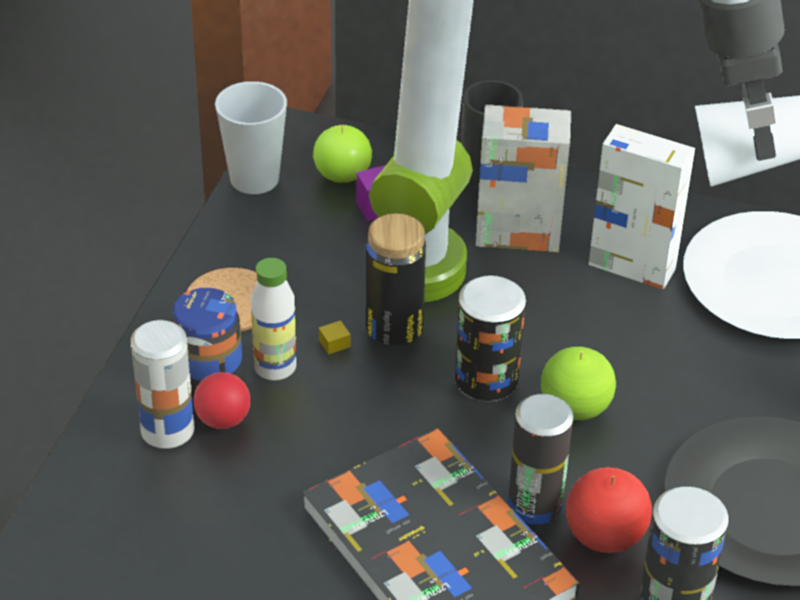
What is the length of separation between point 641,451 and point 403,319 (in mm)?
283

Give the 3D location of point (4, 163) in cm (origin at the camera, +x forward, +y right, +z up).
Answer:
(351.8, -75.7, 26.1)

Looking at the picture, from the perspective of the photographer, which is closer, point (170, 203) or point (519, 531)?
point (519, 531)

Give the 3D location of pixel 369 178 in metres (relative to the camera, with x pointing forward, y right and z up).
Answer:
(2.089, -0.035, 0.138)

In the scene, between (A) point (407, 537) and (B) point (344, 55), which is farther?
(B) point (344, 55)

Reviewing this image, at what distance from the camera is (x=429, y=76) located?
5.957ft

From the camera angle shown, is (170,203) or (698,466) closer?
(698,466)

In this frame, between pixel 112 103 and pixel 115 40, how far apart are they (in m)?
0.22

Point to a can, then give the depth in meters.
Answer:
(162, 384), 1.773 meters

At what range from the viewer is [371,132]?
87.53 inches

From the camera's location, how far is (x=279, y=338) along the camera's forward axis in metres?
1.87

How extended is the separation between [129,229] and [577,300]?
154.3cm

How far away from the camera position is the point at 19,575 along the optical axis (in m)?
1.72

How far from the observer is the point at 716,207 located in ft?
6.99

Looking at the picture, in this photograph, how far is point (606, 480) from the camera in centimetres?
172.1

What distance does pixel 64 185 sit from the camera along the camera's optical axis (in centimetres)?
347.3

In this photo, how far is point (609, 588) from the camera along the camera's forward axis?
5.647 ft

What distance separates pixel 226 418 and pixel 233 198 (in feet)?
1.25

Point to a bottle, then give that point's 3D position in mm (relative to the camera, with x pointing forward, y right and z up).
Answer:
[273, 321], at (1856, -128, -22)
